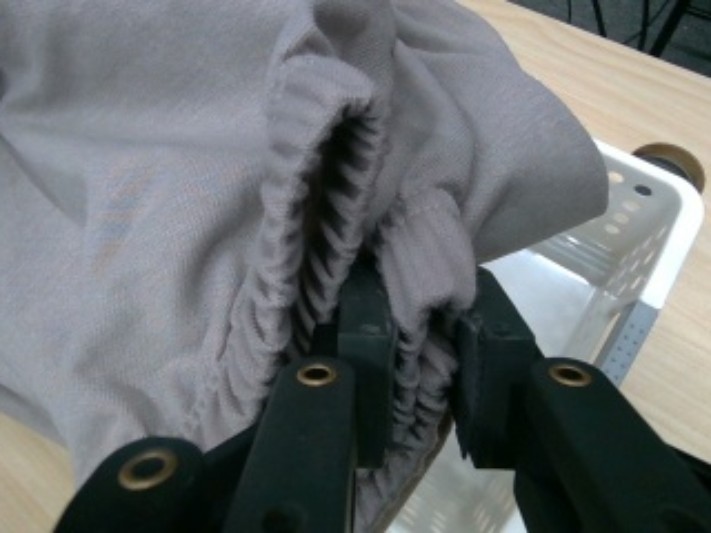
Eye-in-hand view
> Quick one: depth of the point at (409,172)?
About 9.8 cm
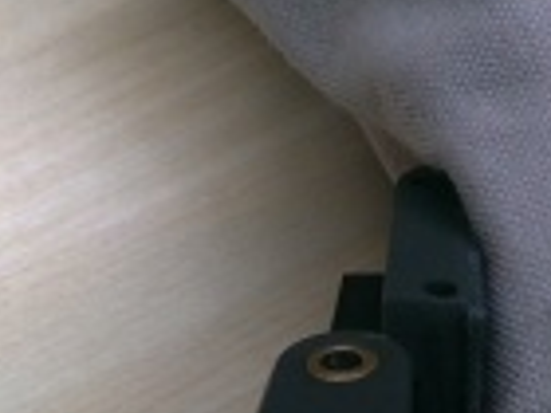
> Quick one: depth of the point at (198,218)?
About 15.7 cm
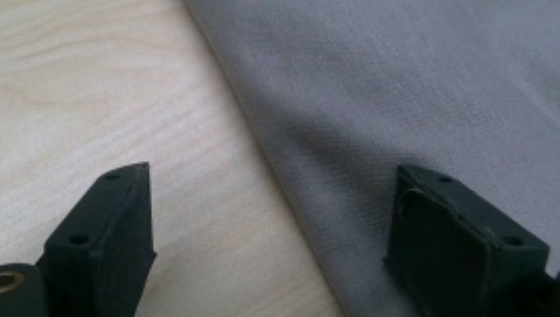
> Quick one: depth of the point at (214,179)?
About 12.7 cm
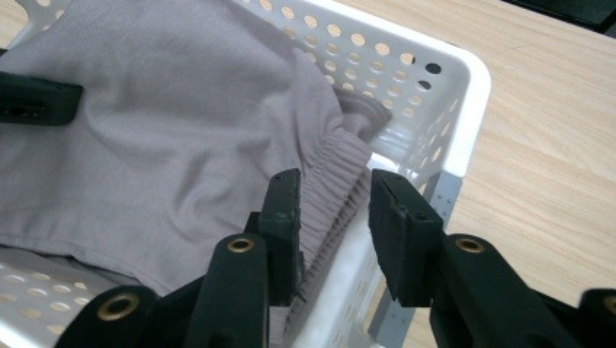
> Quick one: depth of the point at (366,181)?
About 20.8 cm
